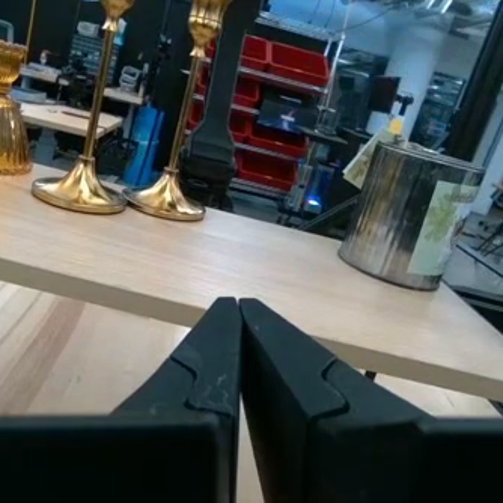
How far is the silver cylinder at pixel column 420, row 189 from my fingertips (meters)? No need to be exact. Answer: ~0.26 meters
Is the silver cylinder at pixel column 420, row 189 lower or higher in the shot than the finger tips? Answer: higher
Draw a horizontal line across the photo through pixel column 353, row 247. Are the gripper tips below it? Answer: yes
